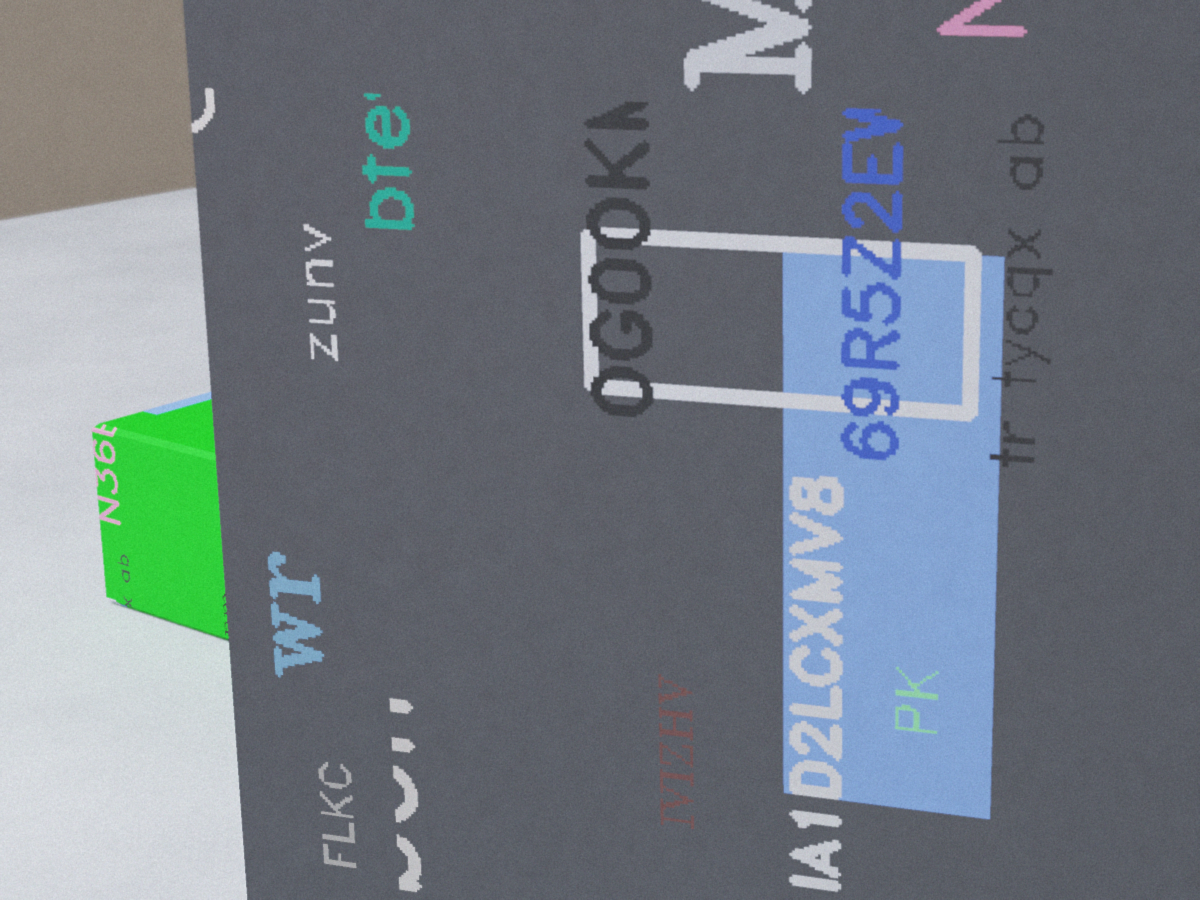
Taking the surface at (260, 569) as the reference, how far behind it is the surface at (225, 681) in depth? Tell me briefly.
Roughly 14.8 centimetres farther from the camera.
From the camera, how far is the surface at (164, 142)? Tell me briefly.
Estimated at 379.7 centimetres.
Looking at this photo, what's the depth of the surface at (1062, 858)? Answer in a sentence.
I'd say 17.0 centimetres.
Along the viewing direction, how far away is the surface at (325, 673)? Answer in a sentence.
It's roughly 18.7 centimetres from the lens.
